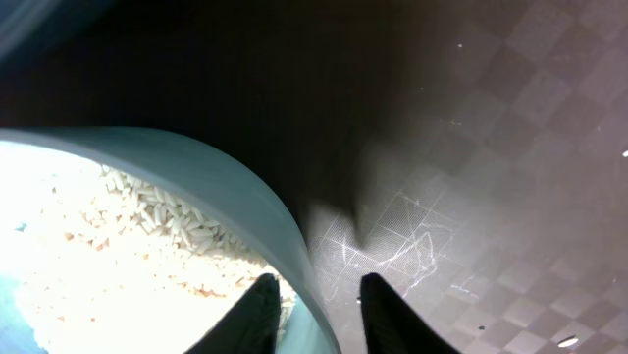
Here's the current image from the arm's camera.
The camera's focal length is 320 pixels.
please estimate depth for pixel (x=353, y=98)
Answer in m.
Its depth is about 0.089m.
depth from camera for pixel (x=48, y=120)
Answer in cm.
About 9.4cm from the camera.
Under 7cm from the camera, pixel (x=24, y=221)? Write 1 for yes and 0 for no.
0
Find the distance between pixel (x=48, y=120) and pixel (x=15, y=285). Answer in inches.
About 2.1in apart.
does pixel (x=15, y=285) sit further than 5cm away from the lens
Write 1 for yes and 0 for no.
1
